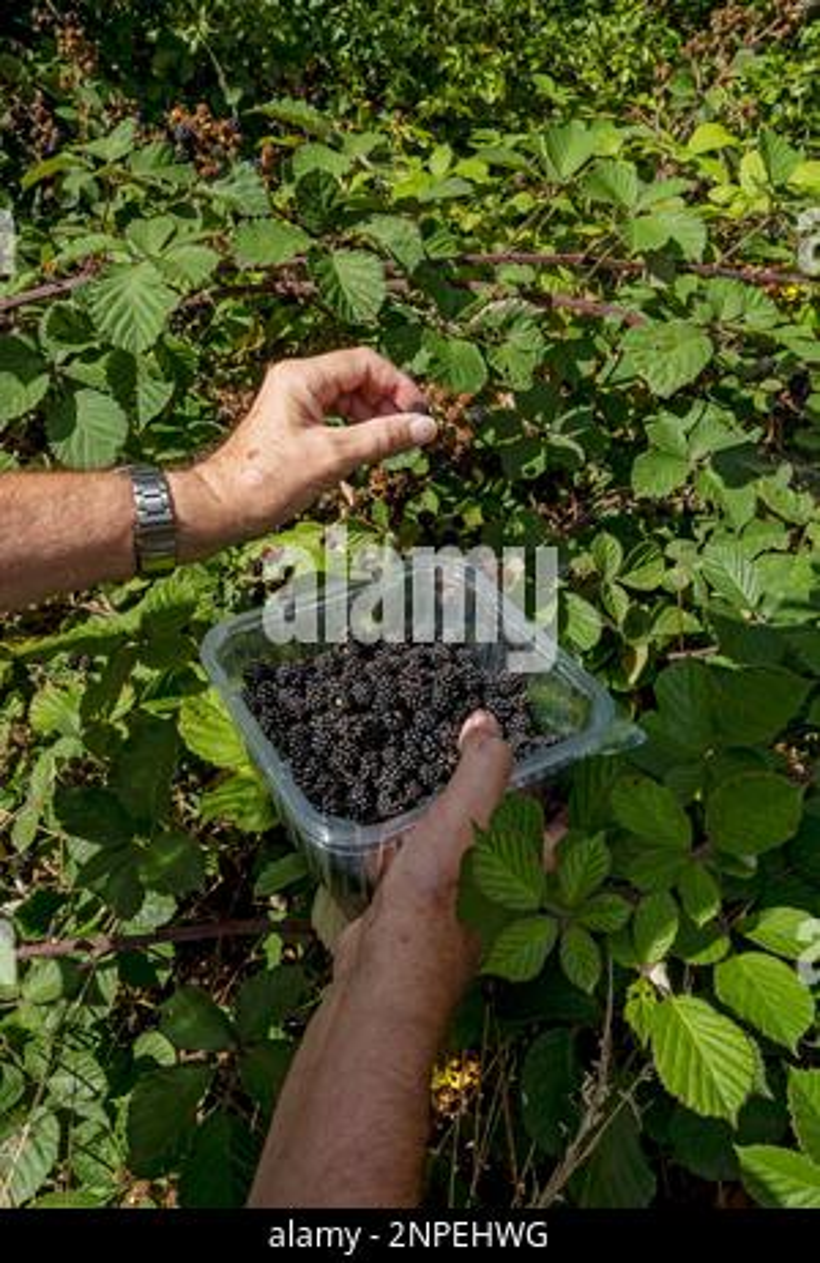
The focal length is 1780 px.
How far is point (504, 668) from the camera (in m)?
0.906
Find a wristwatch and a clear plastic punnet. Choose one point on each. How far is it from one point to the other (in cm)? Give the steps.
Wristwatch: at (154, 520), depth ≈ 88.0 cm
Clear plastic punnet: at (482, 610), depth ≈ 92.2 cm
Difference across the image ≈ 17.0 cm
Depth difference = 92.2 − 88.0 = 4.2 cm
Distance = √(difference across the image² + depth difference²) = √(17.0² + 4.2²) = 17.5 cm
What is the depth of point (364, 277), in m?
0.915
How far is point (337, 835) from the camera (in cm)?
79.0
